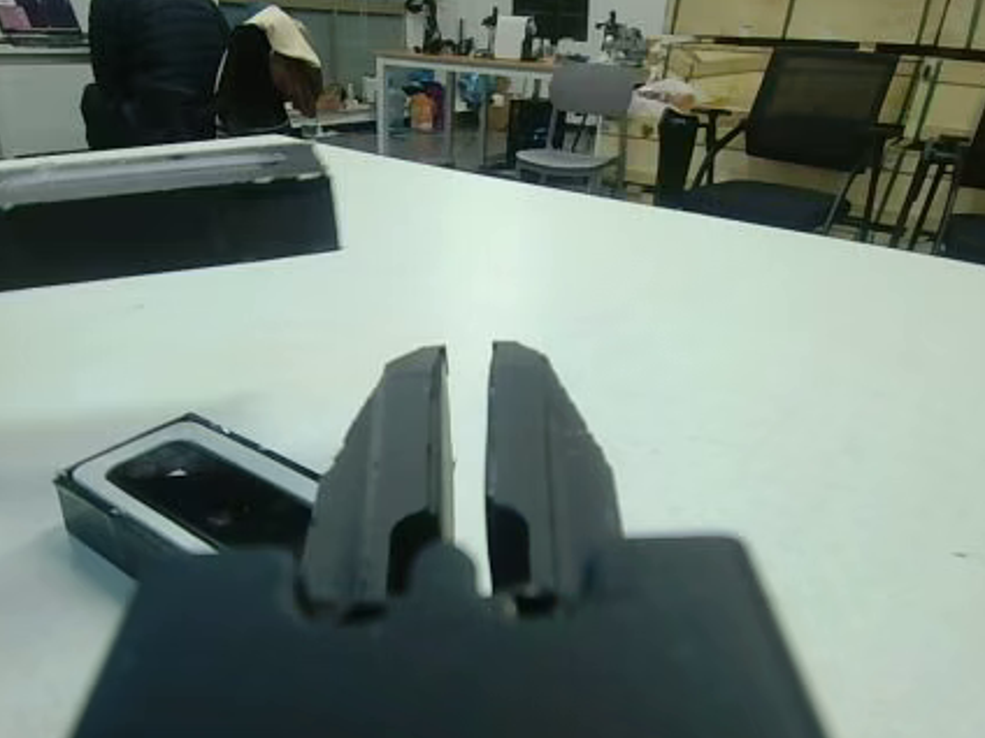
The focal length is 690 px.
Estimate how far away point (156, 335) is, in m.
0.352
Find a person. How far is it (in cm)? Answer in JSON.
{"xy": [152, 29], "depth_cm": 211.9}
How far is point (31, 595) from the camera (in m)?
0.195
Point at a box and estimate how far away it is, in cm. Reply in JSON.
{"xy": [108, 504], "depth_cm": 19.6}
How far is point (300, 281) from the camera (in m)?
0.432
